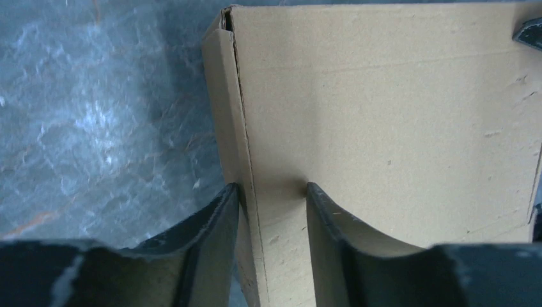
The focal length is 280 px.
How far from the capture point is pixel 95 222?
0.165m

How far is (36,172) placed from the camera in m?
0.147

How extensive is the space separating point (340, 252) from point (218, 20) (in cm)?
10.5

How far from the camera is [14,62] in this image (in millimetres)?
133

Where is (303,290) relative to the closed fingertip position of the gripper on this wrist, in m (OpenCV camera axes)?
(0.019, 0.062, 0.014)

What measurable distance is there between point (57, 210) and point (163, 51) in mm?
109

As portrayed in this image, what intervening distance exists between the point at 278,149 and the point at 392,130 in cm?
7.2

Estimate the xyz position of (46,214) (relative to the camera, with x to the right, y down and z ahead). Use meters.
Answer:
(-0.129, 0.034, 0.154)

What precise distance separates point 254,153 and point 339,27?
0.236 ft

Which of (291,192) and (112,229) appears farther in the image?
(112,229)

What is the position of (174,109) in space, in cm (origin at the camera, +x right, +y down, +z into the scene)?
(-6.1, -2.7, 16.6)

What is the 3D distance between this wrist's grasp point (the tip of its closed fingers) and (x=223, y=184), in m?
0.054

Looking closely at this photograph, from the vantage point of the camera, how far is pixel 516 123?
20.6 cm

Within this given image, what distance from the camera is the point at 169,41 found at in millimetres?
156

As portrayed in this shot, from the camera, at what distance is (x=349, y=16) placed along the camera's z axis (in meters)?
0.131

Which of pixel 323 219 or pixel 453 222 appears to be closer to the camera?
pixel 323 219

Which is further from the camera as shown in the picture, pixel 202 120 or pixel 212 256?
pixel 202 120

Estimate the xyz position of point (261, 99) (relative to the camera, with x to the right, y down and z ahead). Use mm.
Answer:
(-6, -25, 125)

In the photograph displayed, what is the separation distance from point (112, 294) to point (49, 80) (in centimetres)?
14.8

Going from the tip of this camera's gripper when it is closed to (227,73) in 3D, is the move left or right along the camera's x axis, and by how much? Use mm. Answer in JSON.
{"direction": "left", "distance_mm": 19}

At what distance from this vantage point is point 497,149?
0.205 metres

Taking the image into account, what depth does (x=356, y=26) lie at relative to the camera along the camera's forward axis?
0.438ft

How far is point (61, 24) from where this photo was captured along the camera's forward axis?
0.136 meters

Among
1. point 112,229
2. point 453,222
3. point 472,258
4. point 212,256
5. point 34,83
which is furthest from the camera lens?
point 453,222

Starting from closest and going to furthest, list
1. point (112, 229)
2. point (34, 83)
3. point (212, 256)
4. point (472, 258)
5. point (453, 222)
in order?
point (472, 258) → point (212, 256) → point (34, 83) → point (112, 229) → point (453, 222)

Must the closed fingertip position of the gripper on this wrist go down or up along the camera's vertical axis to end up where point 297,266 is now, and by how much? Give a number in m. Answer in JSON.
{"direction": "down", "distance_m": 0.045}

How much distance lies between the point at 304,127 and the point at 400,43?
7.0 centimetres
